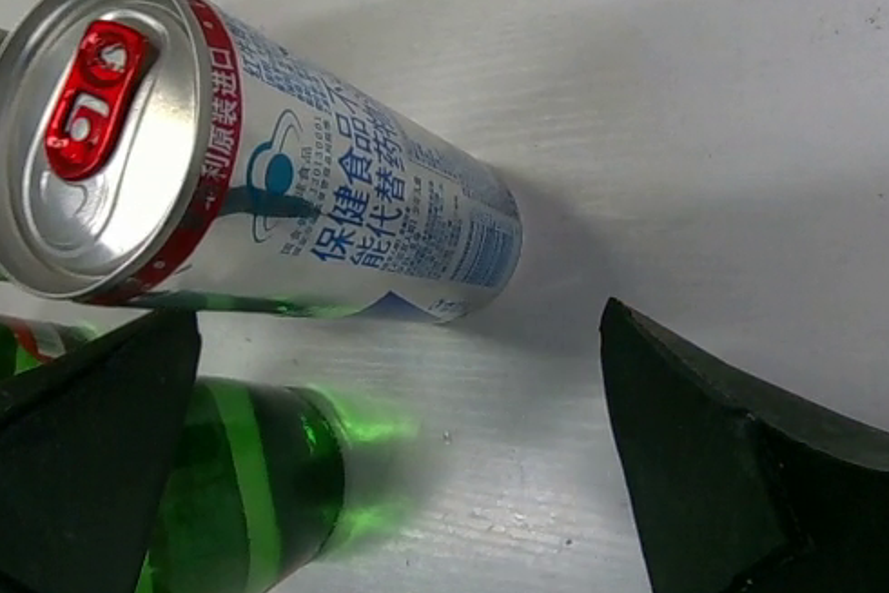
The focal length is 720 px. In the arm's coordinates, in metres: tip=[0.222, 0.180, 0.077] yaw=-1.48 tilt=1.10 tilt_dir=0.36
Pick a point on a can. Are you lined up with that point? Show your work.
Can: at (262, 178)
Going straight down, the gripper lands at: (518, 331)
Offset right in the picture ≈ 0.006 m (as if seen from straight overhead; perspective puts the point's pixel left of the landing spot)
Offset up in the picture ≈ 0.021 m
Picture right, in the arm's axes = (cos(yaw), sin(yaw)) = (cos(-1.48), sin(-1.48)) = (0.091, -0.996)
Picture up, in the arm's axes = (-sin(yaw), cos(yaw)) = (0.996, 0.091)
Move = offset right · picture right + offset up · picture up = 0.006 · (0.091, -0.996) + 0.021 · (0.996, 0.091) = (0.021, -0.004) m
Target = tip + move = (0.222, 0.180) + (0.021, -0.004) = (0.243, 0.176) m
Distance to move = √(0.021² + (-0.004)²) = 0.021 m
Lined up (within 0.02 m)? 0.021 ≥ 0.02, so no
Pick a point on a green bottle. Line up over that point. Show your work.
Green bottle: at (214, 503)
Going straight down, the gripper lands at: (518, 331)
Offset right in the picture ≈ -0.056 m
Offset up in the picture ≈ -0.043 m
Picture right, in the arm's axes = (cos(yaw), sin(yaw)) = (cos(-1.48), sin(-1.48)) = (0.091, -0.996)
Picture up, in the arm's axes = (-sin(yaw), cos(yaw)) = (0.996, 0.091)
Move = offset right · picture right + offset up · picture up = -0.056 · (0.091, -0.996) + (-0.043) · (0.996, 0.091) = (-0.048, 0.052) m
Target = tip + move = (0.222, 0.180) + (-0.048, 0.052) = (0.174, 0.232) m
Distance to move = √((-0.048)² + 0.052²) = 0.071 m
Already lined up (within 0.02 m)? 0.071 ≥ 0.02, so no
